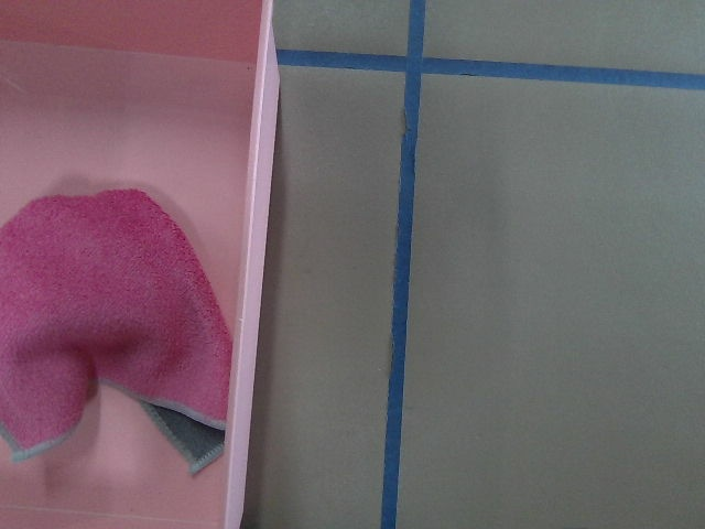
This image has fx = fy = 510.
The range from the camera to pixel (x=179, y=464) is 13 inches.
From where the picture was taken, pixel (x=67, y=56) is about 13 inches away.
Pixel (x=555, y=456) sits 14 inches from the camera.
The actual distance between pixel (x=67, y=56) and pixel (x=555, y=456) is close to 16 inches.
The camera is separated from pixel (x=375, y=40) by 13 inches.
